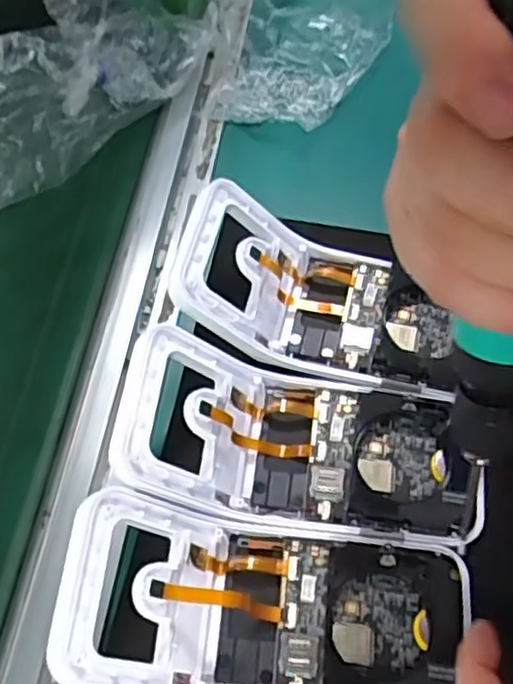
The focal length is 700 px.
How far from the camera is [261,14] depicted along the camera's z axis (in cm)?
50.3

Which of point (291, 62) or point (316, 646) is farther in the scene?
point (291, 62)

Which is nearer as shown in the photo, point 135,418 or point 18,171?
point 135,418

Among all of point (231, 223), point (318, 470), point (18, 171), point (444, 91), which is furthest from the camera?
point (18, 171)

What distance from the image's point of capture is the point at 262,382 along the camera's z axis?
1.159 feet

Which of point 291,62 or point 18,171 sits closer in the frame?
point 18,171

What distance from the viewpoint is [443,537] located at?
0.313m

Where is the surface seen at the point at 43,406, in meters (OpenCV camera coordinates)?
(-0.118, 0.036, 0.387)

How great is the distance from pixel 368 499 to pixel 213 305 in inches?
4.65

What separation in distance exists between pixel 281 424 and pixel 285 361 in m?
0.034

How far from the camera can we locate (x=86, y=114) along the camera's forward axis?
0.459 m

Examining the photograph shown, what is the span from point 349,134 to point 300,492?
0.870 ft

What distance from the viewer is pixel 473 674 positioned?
0.244 meters

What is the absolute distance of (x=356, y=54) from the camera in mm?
503

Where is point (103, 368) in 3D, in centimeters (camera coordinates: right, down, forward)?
(-8.7, 1.5, 39.5)

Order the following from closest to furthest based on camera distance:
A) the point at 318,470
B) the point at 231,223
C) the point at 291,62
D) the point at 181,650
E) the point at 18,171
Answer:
the point at 181,650, the point at 318,470, the point at 231,223, the point at 18,171, the point at 291,62

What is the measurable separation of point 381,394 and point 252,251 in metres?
0.096

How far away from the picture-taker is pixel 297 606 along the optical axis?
299 millimetres

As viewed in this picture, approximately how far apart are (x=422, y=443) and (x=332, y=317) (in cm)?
8.3

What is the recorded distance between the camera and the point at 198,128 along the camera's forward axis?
1.586ft

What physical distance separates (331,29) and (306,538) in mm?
372

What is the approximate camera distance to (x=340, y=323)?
0.373 m

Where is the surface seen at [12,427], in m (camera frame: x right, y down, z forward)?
(-0.133, 0.047, 0.380)
